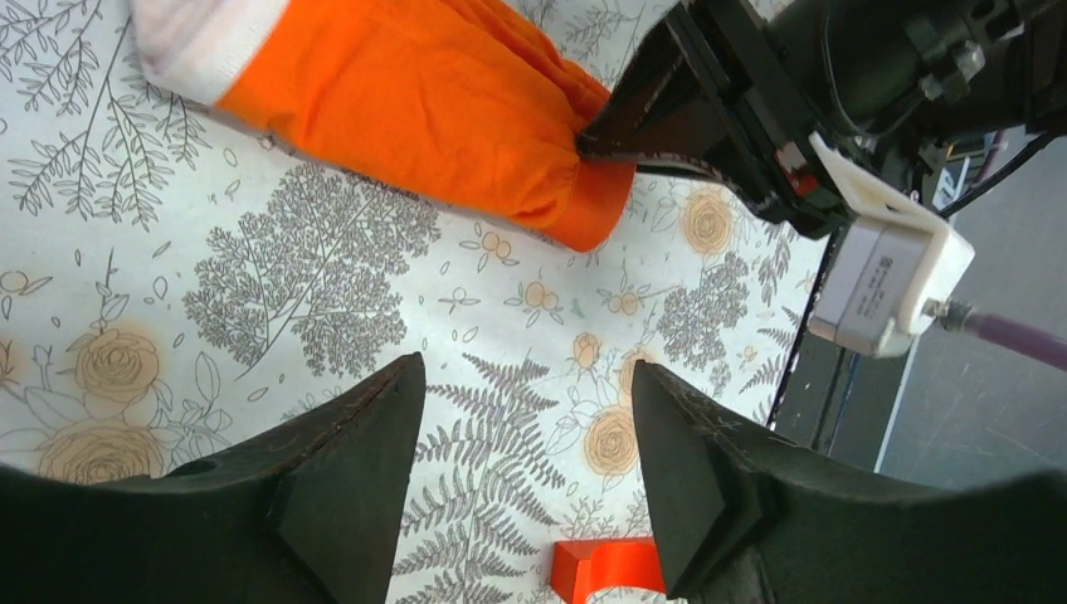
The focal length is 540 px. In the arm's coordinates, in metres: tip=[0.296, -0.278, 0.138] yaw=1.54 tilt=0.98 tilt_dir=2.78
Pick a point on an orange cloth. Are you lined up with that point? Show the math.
Orange cloth: pixel (424, 93)
Going straight down, the gripper lands at: (418, 353)
Offset right in the picture ≈ -0.005 m
Offset up in the picture ≈ 0.117 m
Picture right, in the arm's axes = (cos(yaw), sin(yaw)) = (cos(1.54), sin(1.54)) = (0.031, 1.000)
Picture up, in the arm's axes = (-sin(yaw), cos(yaw)) = (-1.000, 0.031)
Move = offset right * picture right + offset up * picture up = -0.005 * (0.031, 1.000) + 0.117 * (-1.000, 0.031) = (-0.117, -0.001) m
Goal = tip + move = (0.296, -0.278) + (-0.117, -0.001) = (0.179, -0.279) m
Distance to move = sqrt((-0.117)^2 + (-0.001)^2) = 0.117 m
Lined up (within 0.02 m)? 0.117 >= 0.02, so no
